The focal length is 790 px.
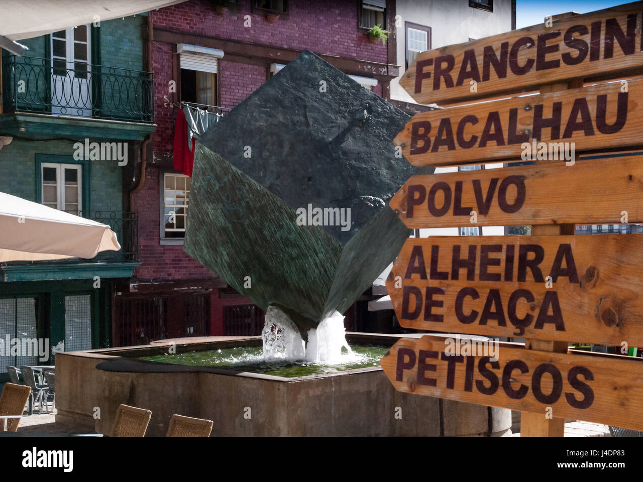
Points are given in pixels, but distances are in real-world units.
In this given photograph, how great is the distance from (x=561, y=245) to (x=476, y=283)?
1.30ft

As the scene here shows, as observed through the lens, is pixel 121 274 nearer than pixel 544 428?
No

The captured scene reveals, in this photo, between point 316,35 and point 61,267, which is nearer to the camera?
point 61,267

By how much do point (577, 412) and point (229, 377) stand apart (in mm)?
4133

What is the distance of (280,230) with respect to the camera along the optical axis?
754 cm

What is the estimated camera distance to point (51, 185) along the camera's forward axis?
55.6ft

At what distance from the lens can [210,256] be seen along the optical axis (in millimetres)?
8636

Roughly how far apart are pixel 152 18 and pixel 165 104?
6.53 feet

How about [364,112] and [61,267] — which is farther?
[61,267]

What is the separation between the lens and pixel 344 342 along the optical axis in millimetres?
8976

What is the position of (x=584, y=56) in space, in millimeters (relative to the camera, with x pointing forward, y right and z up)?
(3109, 1031, 724)

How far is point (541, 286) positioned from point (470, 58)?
1037 mm

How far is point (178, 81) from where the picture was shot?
18.5 meters

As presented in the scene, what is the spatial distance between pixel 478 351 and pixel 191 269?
1576cm

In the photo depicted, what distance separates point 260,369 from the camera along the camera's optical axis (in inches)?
316

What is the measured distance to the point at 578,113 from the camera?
3.08m

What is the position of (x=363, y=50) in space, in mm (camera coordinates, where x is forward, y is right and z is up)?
(22044, 1165, 5297)

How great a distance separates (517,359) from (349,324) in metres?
18.3

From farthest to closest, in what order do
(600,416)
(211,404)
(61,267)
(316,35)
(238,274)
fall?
(316,35) → (61,267) → (238,274) → (211,404) → (600,416)

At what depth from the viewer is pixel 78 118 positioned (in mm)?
16513

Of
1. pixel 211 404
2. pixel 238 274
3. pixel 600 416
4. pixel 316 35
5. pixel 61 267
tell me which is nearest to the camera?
pixel 600 416

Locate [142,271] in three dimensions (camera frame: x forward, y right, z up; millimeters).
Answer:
(17870, -4019, -695)

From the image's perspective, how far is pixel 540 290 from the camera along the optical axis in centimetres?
312
